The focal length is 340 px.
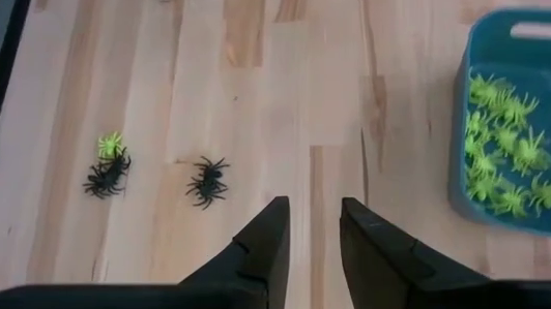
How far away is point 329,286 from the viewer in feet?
0.826

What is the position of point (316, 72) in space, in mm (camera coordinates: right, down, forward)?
(37, -74, 306)

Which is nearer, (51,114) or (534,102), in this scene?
(534,102)

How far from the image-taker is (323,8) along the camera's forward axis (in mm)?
324

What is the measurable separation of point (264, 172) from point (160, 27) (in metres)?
0.193

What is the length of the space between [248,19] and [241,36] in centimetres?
2.1

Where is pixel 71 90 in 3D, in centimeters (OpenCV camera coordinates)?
(-20.5, -6.5, 34.7)

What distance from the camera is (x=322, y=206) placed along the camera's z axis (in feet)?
0.887

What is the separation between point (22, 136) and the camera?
1.116ft

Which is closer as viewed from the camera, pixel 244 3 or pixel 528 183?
pixel 528 183

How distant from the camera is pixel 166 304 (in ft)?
0.117

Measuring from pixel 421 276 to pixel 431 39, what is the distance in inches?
11.43

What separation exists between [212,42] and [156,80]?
0.065 meters

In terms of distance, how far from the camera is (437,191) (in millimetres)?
257

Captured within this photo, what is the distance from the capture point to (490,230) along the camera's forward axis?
24.3 cm

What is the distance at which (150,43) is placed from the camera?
34.7cm

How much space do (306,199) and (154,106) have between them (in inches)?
6.67

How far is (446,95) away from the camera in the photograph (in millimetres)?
278

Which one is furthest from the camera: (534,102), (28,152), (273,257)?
(28,152)

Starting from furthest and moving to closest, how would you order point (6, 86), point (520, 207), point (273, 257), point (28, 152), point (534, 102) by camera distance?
1. point (6, 86)
2. point (28, 152)
3. point (534, 102)
4. point (520, 207)
5. point (273, 257)

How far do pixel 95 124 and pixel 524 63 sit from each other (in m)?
0.383

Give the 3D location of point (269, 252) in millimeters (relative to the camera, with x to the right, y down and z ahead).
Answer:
(-1, 20, 70)

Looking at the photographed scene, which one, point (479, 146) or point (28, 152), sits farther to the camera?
point (28, 152)
